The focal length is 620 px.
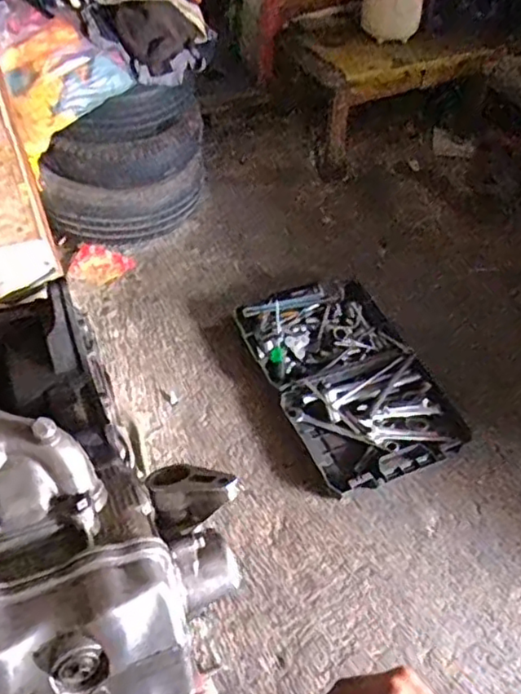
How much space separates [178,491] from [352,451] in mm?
1098

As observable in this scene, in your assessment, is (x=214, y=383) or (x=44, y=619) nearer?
(x=44, y=619)

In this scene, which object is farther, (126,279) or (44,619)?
(126,279)

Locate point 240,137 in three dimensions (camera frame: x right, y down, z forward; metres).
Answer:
(-0.076, -0.789, 2.362)

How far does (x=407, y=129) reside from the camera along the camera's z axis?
2.331m

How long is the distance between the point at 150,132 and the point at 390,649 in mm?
1464

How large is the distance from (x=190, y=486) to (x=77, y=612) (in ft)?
0.395

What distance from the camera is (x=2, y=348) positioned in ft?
2.010

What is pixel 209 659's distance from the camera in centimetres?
123.3

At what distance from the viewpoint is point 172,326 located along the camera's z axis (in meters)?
1.777

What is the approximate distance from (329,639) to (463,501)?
461 millimetres

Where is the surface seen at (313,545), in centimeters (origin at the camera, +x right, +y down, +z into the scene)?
(12.1, 45.2, 140.7)

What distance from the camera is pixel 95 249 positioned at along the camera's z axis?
1900 millimetres

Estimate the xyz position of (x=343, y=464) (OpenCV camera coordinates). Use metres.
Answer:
(0.203, 0.287, 1.512)

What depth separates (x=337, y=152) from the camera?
2.140m

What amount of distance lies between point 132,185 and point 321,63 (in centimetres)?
79.8

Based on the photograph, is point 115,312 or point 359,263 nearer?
point 115,312

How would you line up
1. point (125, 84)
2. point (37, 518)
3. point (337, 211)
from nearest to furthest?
point (37, 518) < point (125, 84) < point (337, 211)

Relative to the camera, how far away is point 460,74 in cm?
219.8

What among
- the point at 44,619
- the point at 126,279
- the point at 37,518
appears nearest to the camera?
the point at 44,619

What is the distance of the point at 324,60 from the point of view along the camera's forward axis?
6.937ft

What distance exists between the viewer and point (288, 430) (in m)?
1.552

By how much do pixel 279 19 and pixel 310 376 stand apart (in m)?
1.282
